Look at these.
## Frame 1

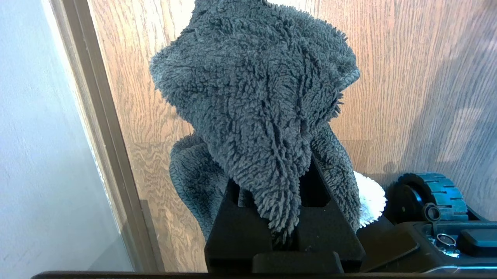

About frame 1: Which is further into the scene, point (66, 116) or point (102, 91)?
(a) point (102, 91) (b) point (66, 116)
(a) point (102, 91)
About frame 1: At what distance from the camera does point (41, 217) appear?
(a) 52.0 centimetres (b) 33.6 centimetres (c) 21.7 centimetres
(b) 33.6 centimetres
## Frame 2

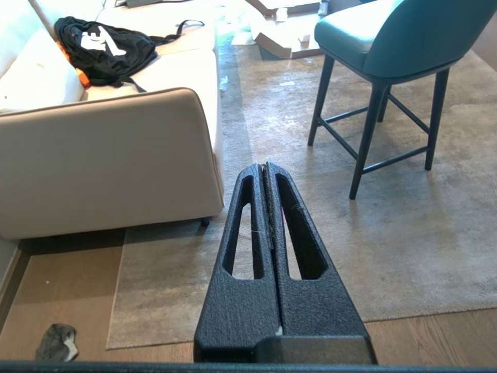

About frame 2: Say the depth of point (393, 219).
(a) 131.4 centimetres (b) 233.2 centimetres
(a) 131.4 centimetres
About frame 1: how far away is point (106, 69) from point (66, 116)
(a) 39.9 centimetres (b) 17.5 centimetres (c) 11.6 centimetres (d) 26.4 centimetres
(c) 11.6 centimetres
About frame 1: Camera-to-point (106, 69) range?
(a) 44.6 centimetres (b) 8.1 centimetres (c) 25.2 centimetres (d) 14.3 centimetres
(a) 44.6 centimetres
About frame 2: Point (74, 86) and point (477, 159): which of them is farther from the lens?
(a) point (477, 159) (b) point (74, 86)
(a) point (477, 159)
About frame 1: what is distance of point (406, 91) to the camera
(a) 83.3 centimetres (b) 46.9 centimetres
(b) 46.9 centimetres
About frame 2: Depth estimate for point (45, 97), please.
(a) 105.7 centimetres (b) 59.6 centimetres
(a) 105.7 centimetres
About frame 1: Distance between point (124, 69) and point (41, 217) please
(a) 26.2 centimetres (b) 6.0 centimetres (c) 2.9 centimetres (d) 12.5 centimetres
(a) 26.2 centimetres
